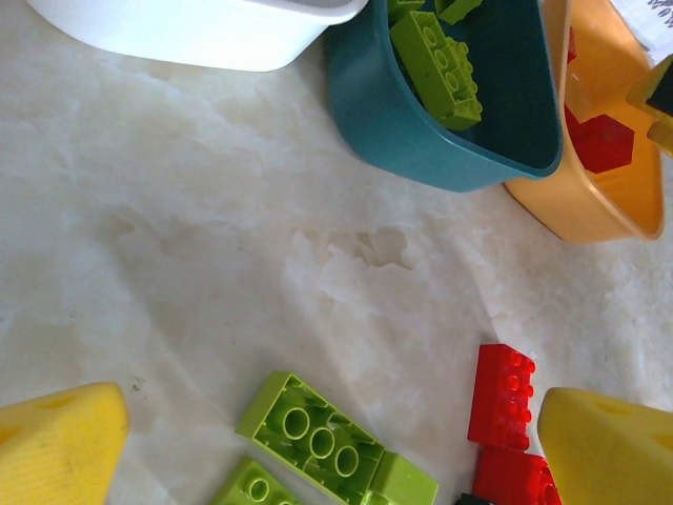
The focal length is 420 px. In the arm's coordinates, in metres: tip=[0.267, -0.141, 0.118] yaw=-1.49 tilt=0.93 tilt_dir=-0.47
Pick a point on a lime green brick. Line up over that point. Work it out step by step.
Lime green brick: pixel (250, 484)
Going straight down, the gripper lands at: (191, 395)
Gap right in the image ≈ 0.024 m
Gap up in the image ≈ -0.035 m
Image right, in the arm's axes = (cos(yaw), sin(yaw)) = (cos(-1.49), sin(-1.49)) = (0.081, -0.997)
Image up, in the arm's axes = (-sin(yaw), cos(yaw)) = (0.997, 0.081)
Move = gap right × image right + gap up × image up = 0.024 × (0.081, -0.997) + (-0.035) × (0.997, 0.081) = (-0.033, -0.027) m
Target = tip + move = (0.267, -0.141) + (-0.033, -0.027) = (0.234, -0.168) m
Length of the move = √((-0.033)² + (-0.027)²) = 0.043 m
Lined up before the move (within 0.02 m)? 0.043 ≥ 0.02, so no
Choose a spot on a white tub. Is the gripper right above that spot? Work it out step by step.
White tub: pixel (258, 36)
Going straight down, the gripper lands at: (191, 395)
Gap right in the image ≈ 0.000 m
Gap up in the image ≈ 0.154 m
Image right, in the arm's axes = (cos(yaw), sin(yaw)) = (cos(-1.49), sin(-1.49)) = (0.081, -0.997)
Image up, in the arm's axes = (-sin(yaw), cos(yaw)) = (0.997, 0.081)
Move = gap right × image right + gap up × image up = 0.000 × (0.081, -0.997) + 0.154 × (0.997, 0.081) = (0.154, 0.012) m
Target = tip + move = (0.267, -0.141) + (0.154, 0.012) = (0.421, -0.129) m
Length of the move = √(0.154² + 0.012²) = 0.154 m
Lined up (within 0.02 m)? 0.154 ≥ 0.02, so no
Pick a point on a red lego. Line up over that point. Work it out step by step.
Red lego: pixel (501, 416)
Going straight down, the gripper lands at: (191, 395)
Gap right in the image ≈ 0.183 m
Gap up in the image ≈ -0.015 m
Image right, in the arm's axes = (cos(yaw), sin(yaw)) = (cos(-1.49), sin(-1.49)) = (0.081, -0.997)
Image up, in the arm's axes = (-sin(yaw), cos(yaw)) = (0.997, 0.081)
Move = gap right × image right + gap up × image up = 0.183 × (0.081, -0.997) + (-0.015) × (0.997, 0.081) = (0.000, -0.184) m
Target = tip + move = (0.267, -0.141) + (0.000, -0.184) = (0.267, -0.325) m
Length of the move = √(0.000² + (-0.184)²) = 0.184 m
Lined up before the move (within 0.02 m)? 0.184 ≥ 0.02, so no
